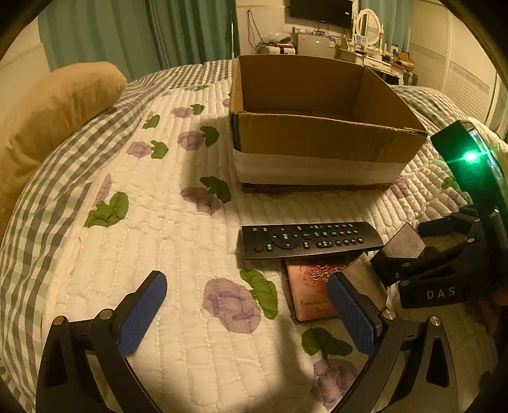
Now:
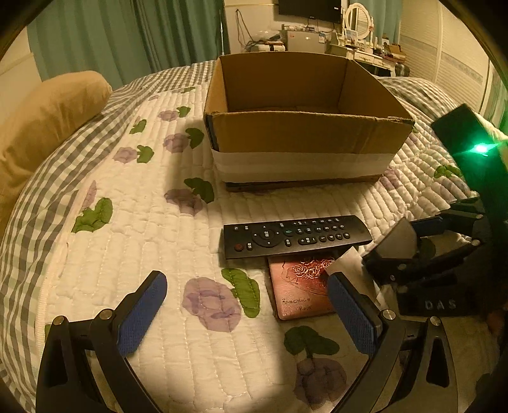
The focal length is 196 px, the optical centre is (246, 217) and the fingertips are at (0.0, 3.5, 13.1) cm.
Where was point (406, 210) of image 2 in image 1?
[414, 219]
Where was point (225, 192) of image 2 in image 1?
[241, 193]
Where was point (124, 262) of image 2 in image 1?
[141, 261]
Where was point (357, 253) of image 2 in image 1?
[367, 258]
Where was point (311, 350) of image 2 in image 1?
[326, 351]
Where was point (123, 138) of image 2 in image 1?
[136, 132]
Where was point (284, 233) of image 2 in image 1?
[302, 236]
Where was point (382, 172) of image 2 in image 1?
[393, 181]
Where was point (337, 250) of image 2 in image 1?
[349, 254]
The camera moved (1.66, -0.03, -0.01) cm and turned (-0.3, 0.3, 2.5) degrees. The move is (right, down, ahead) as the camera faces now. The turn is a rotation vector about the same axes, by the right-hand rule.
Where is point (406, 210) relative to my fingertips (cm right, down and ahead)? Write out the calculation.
Match in image 1: (414, 219)
Lens distortion: too large to triangulate
Estimated depth ≈ 18.9 cm
Right of the camera ≈ 20.5 cm
Down from the camera ≈ -0.9 cm
Offset = (right, down, depth) - fingertips = (20.5, -0.9, 18.9) - (0.0, 3.5, 13.1) = (20.5, -4.4, 5.8) cm
Between the fingers? no
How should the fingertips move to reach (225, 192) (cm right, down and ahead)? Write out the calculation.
Match in image 1: (241, 193)
Lens distortion: small
Without the rotation = (241, 193) rotated by (0.3, -0.3, -2.5) degrees = (239, 192)
Disparity in x = 239 - 225 = 14 px
Pixels from centre = 239 - 246 = -7 px
Depth = (focal length * move right - pixels from centre * move ahead) / disparity = (196 * 1.66 - (-7) * (-0.01)) / 14 = (325.36 - 0.07) / 14 = 325.29 / 14 = 23.2 cm
Right of the camera = (x - centre x) * depth / focal length = (225 - 246) * 23.2 / 196 = -2.5 cm
Down from the camera = (y - centre y) * depth / focal length = (192 - 217) * 23.2 / 196 = -3.0 cm
Offset = (right, down, depth) - fingertips = (-2.5, -3.0, 23.2) - (0.0, 3.5, 13.1) = (-2.5, -6.5, 10.1) cm
Between the fingers? no
